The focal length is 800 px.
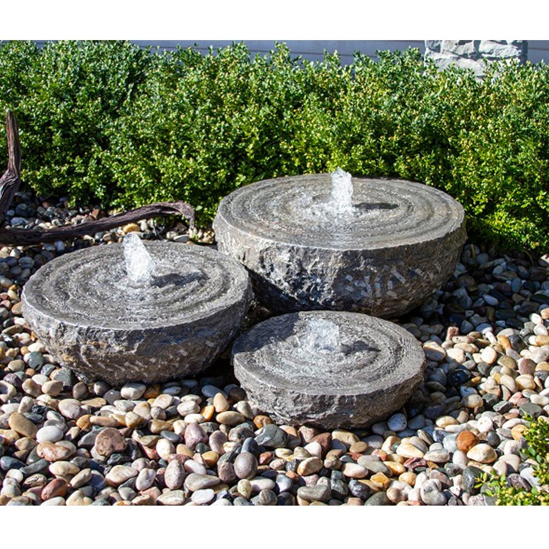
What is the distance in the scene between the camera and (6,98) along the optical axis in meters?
5.51

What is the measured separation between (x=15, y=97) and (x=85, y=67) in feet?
1.81

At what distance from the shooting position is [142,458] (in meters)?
3.12

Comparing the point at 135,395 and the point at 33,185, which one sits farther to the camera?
the point at 33,185

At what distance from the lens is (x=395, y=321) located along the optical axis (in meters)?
4.20

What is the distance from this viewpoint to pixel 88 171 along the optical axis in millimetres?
5293

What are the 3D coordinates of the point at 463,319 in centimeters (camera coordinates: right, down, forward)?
(100, 24, 420)

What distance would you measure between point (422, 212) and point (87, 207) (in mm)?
2377

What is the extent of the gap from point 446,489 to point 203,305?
1273 mm

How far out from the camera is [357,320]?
3.67 meters

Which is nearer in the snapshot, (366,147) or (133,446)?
(133,446)

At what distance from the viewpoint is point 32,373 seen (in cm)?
371

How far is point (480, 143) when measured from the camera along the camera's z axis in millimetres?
4672

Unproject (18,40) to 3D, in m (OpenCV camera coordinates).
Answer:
(-2.01, -1.84, 6.29)

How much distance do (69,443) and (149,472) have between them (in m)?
0.39

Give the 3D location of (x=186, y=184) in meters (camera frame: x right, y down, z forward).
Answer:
(-0.54, -0.56, 4.94)

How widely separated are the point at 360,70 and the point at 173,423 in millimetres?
3177

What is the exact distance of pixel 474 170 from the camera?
15.2ft

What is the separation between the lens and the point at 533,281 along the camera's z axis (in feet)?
14.9

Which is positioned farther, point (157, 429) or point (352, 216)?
point (352, 216)

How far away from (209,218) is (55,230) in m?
0.94

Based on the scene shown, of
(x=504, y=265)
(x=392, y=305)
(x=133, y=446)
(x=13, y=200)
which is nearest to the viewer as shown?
(x=133, y=446)

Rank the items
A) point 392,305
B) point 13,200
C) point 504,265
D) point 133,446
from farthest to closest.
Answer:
point 13,200, point 504,265, point 392,305, point 133,446
